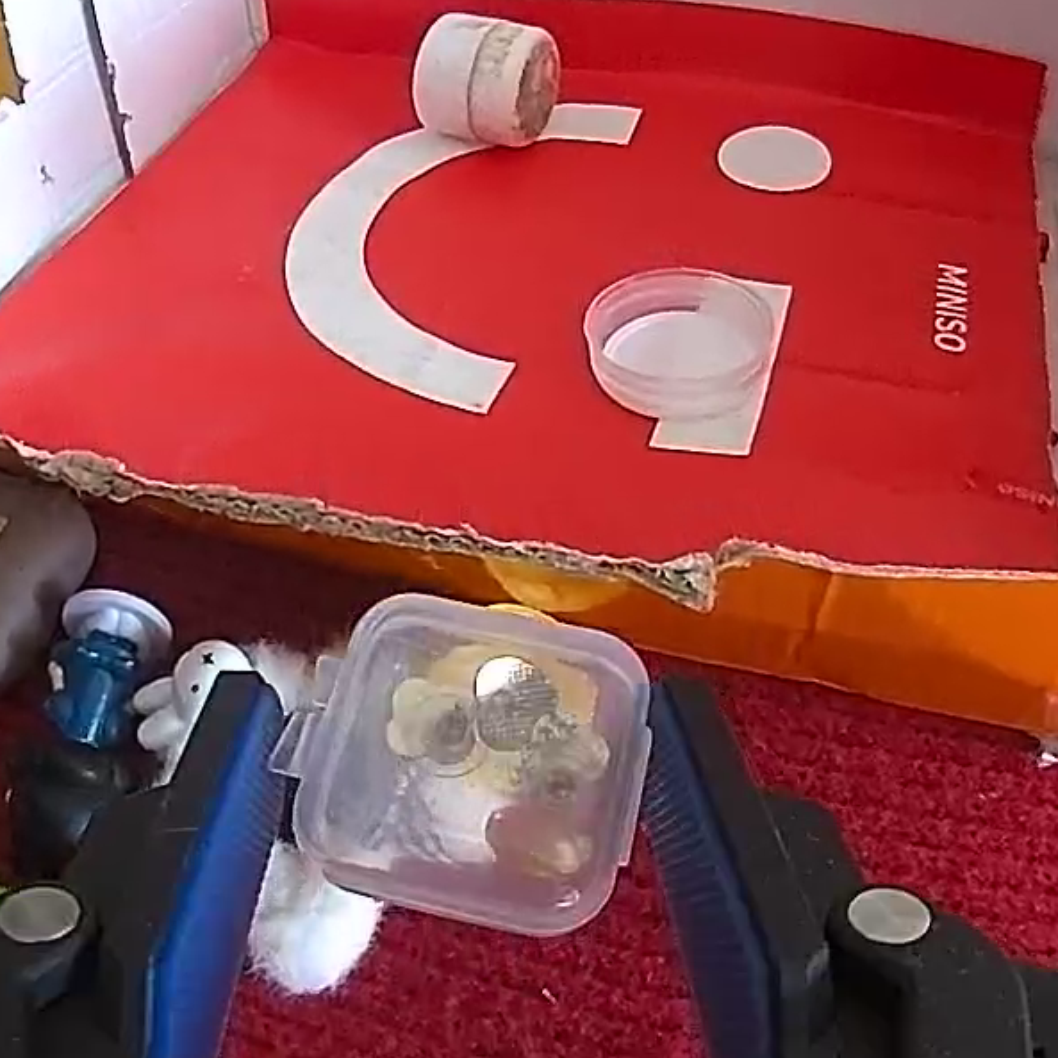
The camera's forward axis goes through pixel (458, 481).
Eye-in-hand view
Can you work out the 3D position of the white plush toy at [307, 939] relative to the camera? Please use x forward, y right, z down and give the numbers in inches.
5.9, -0.9, 3.0
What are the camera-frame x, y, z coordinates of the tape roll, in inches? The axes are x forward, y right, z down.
11.3, 0.3, -3.7
